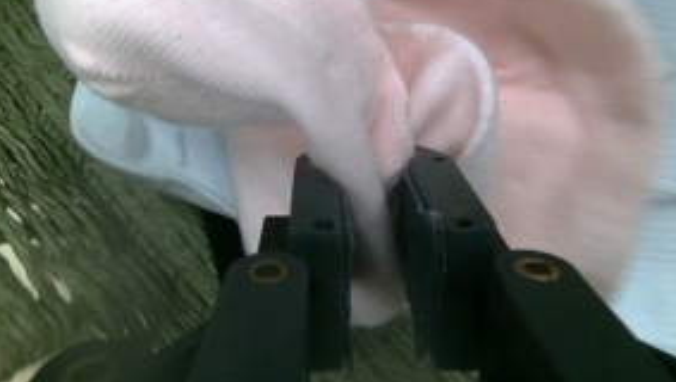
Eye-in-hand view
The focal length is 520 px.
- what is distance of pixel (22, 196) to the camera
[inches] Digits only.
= 5.6
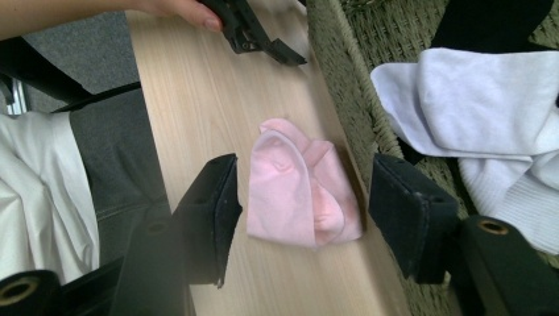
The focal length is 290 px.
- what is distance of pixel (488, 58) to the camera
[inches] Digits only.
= 9.2
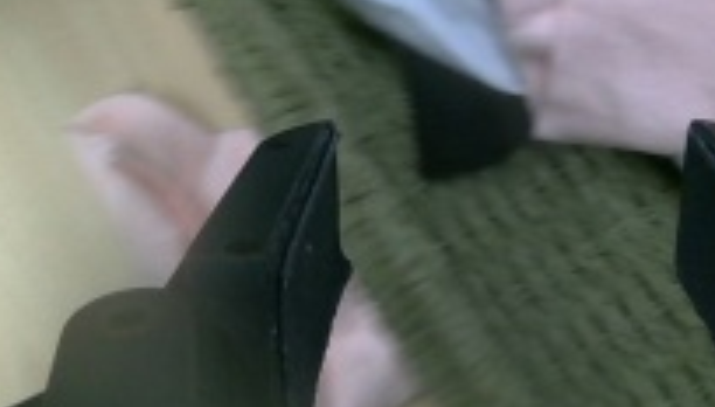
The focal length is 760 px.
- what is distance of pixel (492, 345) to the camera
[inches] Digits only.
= 9.3
